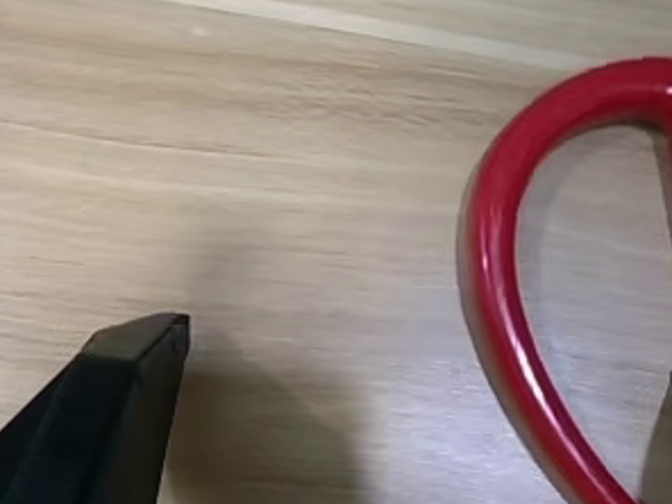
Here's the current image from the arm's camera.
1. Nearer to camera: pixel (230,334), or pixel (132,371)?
Pixel (132,371)
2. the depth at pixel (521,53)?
0.131 m
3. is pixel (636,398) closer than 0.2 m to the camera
Yes
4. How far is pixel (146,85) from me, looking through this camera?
0.132 m
